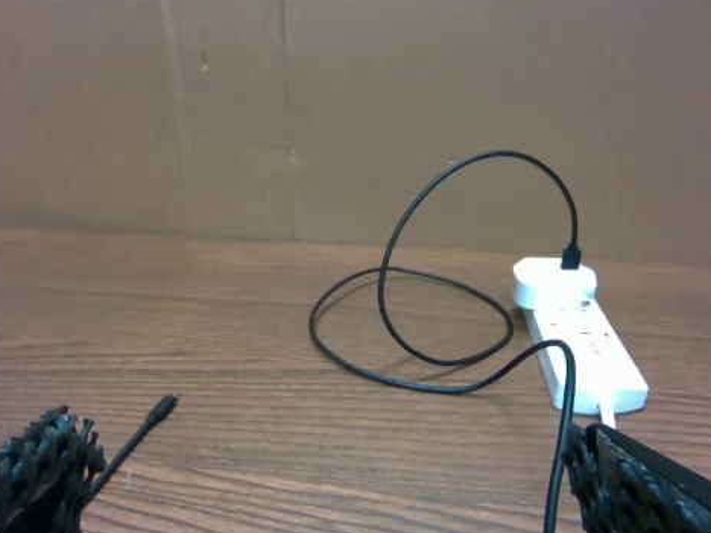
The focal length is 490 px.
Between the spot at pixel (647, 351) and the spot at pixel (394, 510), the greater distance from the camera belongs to the spot at pixel (647, 351).
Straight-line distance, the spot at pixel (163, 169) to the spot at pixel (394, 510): 524mm.
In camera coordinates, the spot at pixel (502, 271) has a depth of 564mm.
